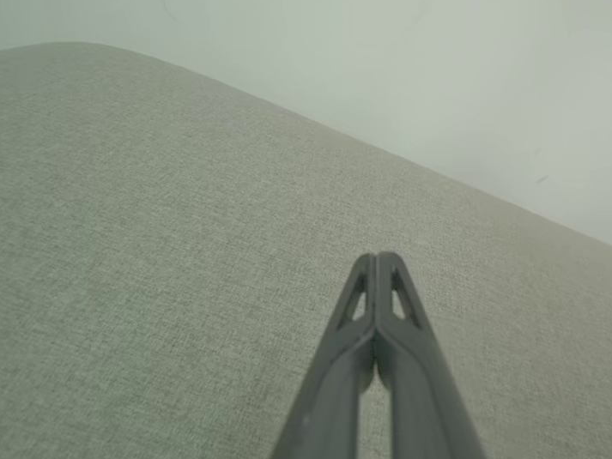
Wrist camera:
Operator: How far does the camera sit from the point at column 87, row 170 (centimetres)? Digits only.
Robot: 26.8
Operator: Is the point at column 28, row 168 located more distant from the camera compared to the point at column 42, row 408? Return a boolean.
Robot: true
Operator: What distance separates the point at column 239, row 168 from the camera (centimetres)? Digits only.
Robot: 31.2
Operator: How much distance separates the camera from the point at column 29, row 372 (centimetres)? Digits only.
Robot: 16.9
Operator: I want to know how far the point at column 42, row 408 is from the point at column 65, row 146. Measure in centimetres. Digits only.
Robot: 17.8
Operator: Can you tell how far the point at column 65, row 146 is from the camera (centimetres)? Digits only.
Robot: 28.3
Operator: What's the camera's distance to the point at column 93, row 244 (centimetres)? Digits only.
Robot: 22.2
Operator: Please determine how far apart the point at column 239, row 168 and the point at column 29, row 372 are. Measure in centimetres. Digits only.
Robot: 18.4
